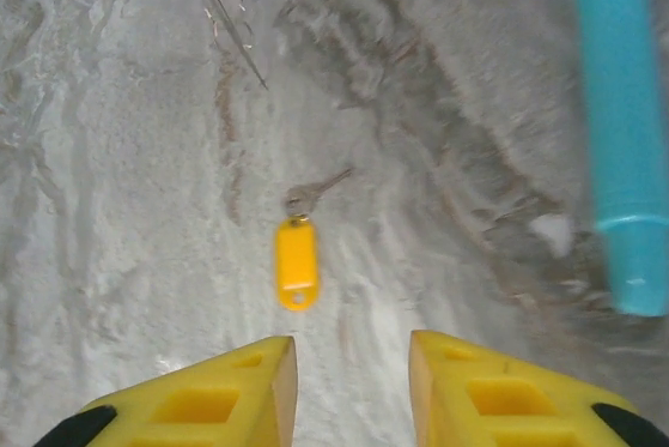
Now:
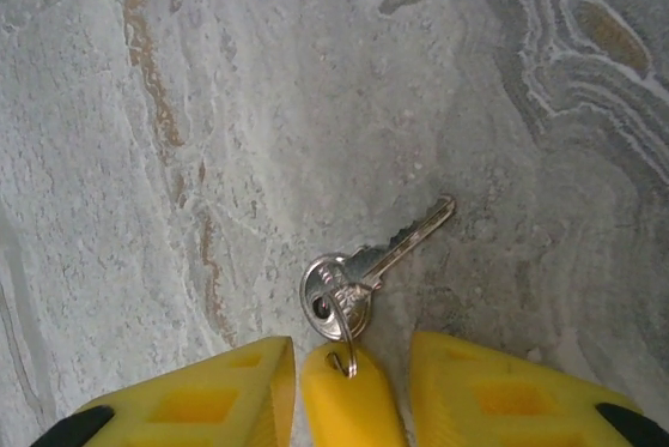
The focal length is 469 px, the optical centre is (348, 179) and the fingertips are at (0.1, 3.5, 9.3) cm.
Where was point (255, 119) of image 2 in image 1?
[276, 135]
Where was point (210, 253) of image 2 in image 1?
[236, 185]
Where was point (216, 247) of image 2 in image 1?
[241, 183]
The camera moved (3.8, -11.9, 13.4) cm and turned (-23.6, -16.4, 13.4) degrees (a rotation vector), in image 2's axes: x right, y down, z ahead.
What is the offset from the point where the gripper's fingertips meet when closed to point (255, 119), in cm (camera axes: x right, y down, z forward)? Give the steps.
In image 1: (276, 135)
Lens distortion: small
Without the rotation = (276, 135) rotated by (23.6, 16.4, -13.4) degrees = (377, -74)
Shift in y = -74 - 119 = -193 px
Pixels from centre = -74 - 179 = -253 px
Depth = (focal length × move down - pixels from centre × move ahead) / shift = (469 × (-11.9) - (-253) × 13.4) / (-193) = (-5581.1 - (-3390.2)) / (-193) = -2190.9 / (-193) = 11.4 cm
Right of the camera = (x - centre x) × depth / focal length = (255 - 348) × 11.4 / 469 = -2.3 cm
Down from the camera = (y - centre y) × depth / focal length = (119 - 179) × 11.4 / 469 = -1.5 cm
From the fingertips = (right, down, depth) - fingertips = (-2.3, -1.5, 11.4) - (0.1, 3.5, 9.3) = (-2.4, -5.0, 2.1) cm
Would the fingertips close on that exact spot? no
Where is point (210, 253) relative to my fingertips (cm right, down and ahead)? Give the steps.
In image 1: (236, 185)
Lens distortion: small
Without the rotation = (236, 185) rotated by (23.6, 16.4, -13.4) degrees = (351, -4)
Shift in y = -4 - 253 = -257 px
Pixels from centre = -4 - 179 = -183 px
Depth = (focal length × move down - pixels from centre × move ahead) / shift = (469 × (-11.9) - (-183) × 13.4) / (-257) = (-5581.1 - (-2452.2)) / (-257) = -3128.9 / (-257) = 12.2 cm
Right of the camera = (x - centre x) × depth / focal length = (210 - 348) × 12.2 / 469 = -3.6 cm
Down from the camera = (y - centre y) × depth / focal length = (253 - 179) × 12.2 / 469 = 1.9 cm
From the fingertips = (right, down, depth) - fingertips = (-3.6, 1.9, 12.2) - (0.1, 3.5, 9.3) = (-3.7, -1.6, 2.9) cm
Would the fingertips close on that exact spot? no
